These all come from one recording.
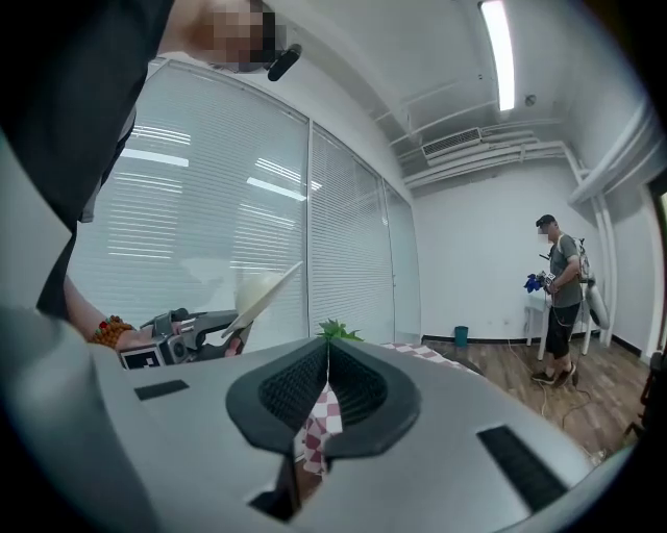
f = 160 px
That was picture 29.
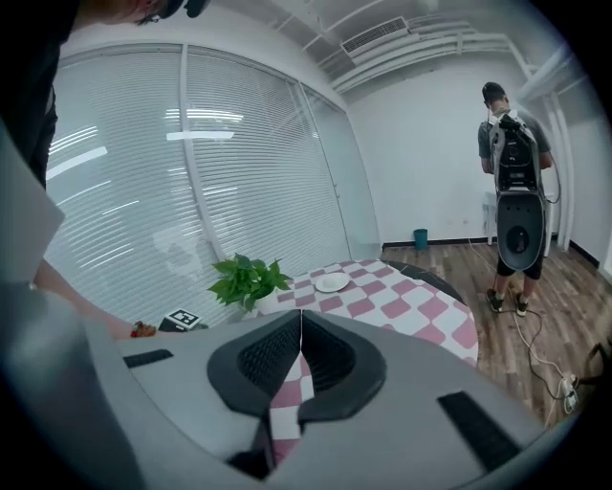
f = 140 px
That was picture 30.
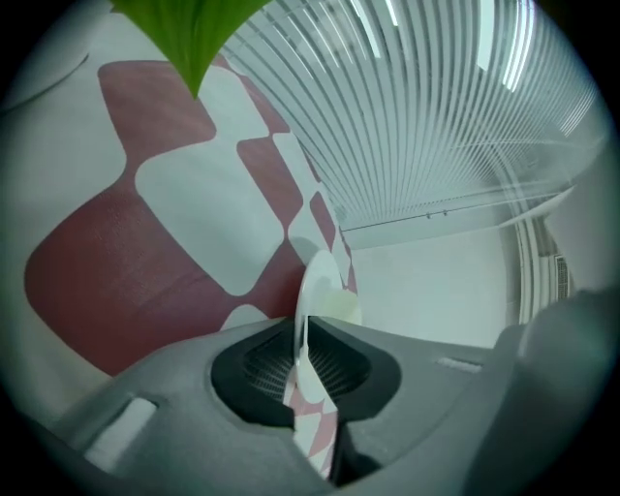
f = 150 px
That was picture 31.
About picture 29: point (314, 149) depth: 97.7 centimetres.
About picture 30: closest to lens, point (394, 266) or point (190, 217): Point (190, 217).
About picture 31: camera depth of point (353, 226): 84.5 centimetres.
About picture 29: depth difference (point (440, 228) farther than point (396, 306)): 62.0 centimetres.
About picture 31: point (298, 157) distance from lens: 18.8 centimetres.
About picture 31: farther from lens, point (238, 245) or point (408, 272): Point (408, 272).
